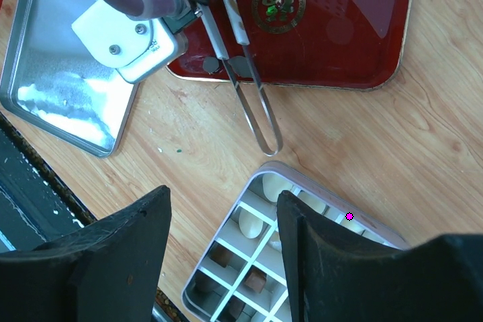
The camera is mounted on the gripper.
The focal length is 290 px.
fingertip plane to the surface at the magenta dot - 0.045 meters
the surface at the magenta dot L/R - Right
